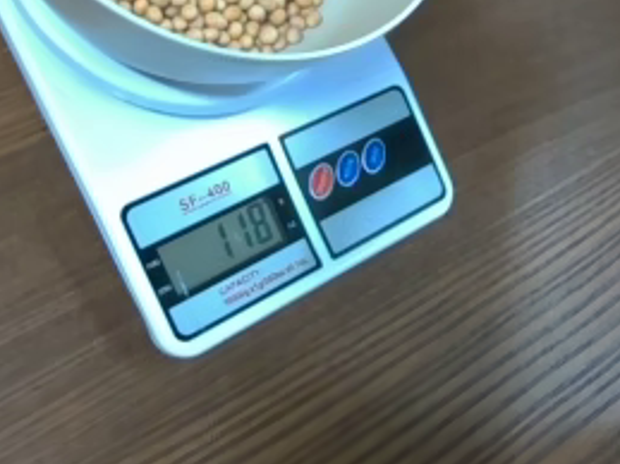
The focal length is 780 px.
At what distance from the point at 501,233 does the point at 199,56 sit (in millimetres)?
202

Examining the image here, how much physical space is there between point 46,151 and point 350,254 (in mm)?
128

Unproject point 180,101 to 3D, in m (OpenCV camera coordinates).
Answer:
(-0.048, -0.048, 0.283)

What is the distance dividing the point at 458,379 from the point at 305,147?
0.125 m

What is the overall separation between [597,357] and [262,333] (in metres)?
0.173

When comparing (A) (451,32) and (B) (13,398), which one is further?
(A) (451,32)

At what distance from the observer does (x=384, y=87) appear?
1.114ft

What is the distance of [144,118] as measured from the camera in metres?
0.290

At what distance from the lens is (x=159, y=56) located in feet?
0.761

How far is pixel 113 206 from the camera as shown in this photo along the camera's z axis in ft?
0.922

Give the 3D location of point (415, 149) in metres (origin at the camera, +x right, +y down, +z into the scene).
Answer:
(0.046, -0.037, 0.344)

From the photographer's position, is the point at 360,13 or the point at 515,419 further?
the point at 515,419

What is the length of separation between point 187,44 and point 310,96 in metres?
0.113

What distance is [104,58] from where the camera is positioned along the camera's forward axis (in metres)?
0.270

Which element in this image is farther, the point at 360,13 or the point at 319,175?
the point at 319,175

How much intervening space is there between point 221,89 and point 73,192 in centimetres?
7.1

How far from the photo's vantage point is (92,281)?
0.963ft

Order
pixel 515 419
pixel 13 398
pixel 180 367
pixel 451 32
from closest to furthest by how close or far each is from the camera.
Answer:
pixel 13 398 < pixel 180 367 < pixel 515 419 < pixel 451 32

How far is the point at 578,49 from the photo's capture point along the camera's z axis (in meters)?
0.423

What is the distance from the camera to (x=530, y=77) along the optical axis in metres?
0.405

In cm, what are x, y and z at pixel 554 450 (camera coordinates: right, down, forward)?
(11.1, 10.0, 36.3)

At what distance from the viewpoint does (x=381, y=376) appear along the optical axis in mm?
335

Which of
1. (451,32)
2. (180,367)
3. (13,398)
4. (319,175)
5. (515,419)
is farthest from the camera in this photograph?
(451,32)
